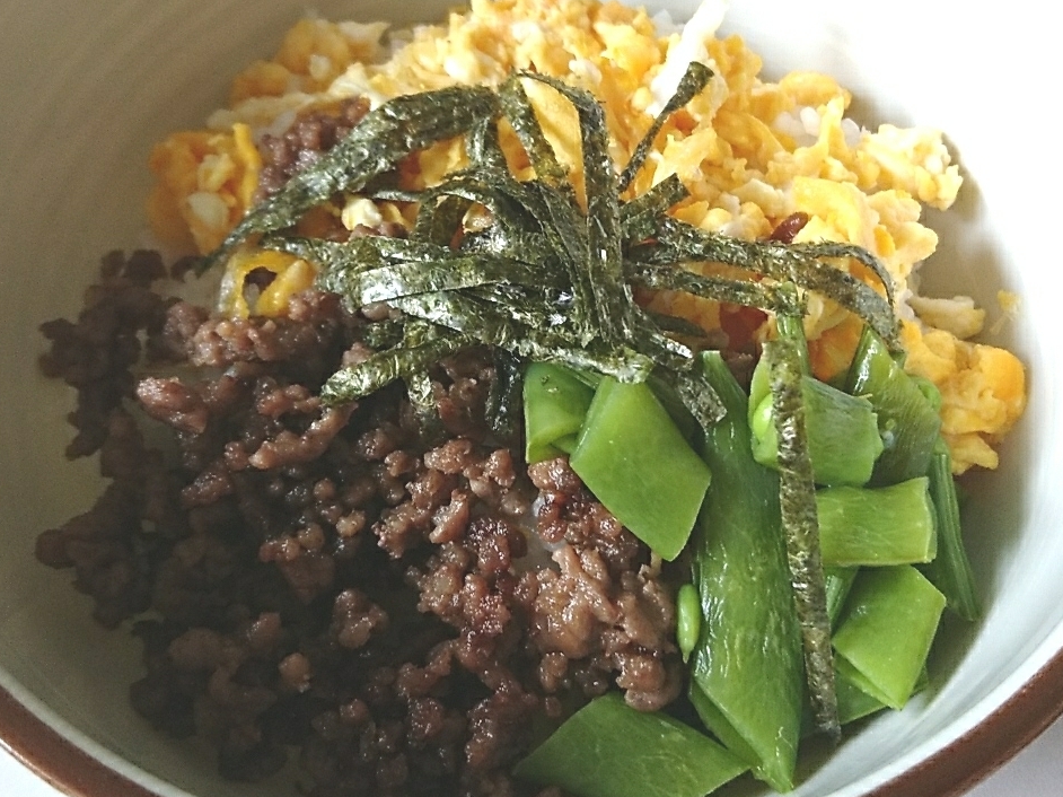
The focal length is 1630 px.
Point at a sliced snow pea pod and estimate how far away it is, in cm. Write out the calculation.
Position in the image: (744, 602)
Edges: (718, 355), (774, 788)
Apparent size = sqrt((774 - 718)^2 + (788 - 355)^2) = 437 px
Actual size ≈ 4.9 cm
Distance = focal length * actual size / apparent size = 1630 * 4.9 / 437 = 18.3 cm
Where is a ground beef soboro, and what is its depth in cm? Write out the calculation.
Position in the image: (343, 560)
Edges: (44, 359), (661, 703)
Apparent size = sqrt((661 - 44)^2 + (703 - 359)^2) = 706 px
Actual size ≈ 8.3 cm
Distance = focal length * actual size / apparent size = 1630 * 8.3 / 706 = 19.2 cm
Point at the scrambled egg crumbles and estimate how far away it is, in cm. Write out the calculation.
Position in the image: (705, 146)
Edges: (244, 75), (1024, 367)
Apparent size = sqrt((1024 - 244)^2 + (367 - 75)^2) = 833 px
Actual size ≈ 11.5 cm
Distance = focal length * actual size / apparent size = 1630 * 11.5 / 833 = 22.5 cm
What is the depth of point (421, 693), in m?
0.18
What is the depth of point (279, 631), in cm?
18.7
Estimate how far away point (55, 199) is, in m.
0.23
